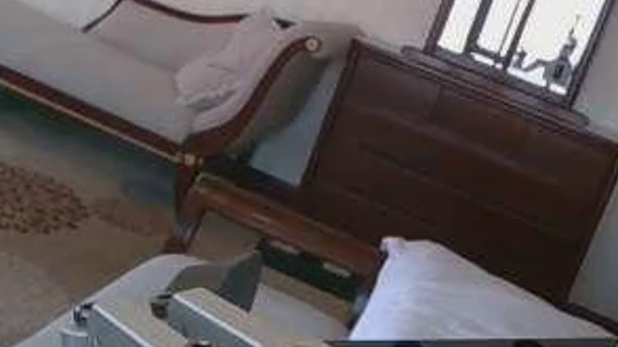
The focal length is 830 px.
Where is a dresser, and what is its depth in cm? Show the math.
Location: (480, 171)
Edge pixels: (327, 120), (596, 228)
Apparent size = sqrt((596 - 327)^2 + (228 - 120)^2) = 290 px
Actual size: about 114.0 cm
Distance from the camera = focal length * actual size / apparent size = 830 * 114.0 / 290 = 326.3 cm
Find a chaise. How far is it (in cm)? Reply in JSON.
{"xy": [190, 87], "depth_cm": 337.2}
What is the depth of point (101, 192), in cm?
311.8
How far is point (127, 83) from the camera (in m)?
3.243
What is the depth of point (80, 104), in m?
3.198
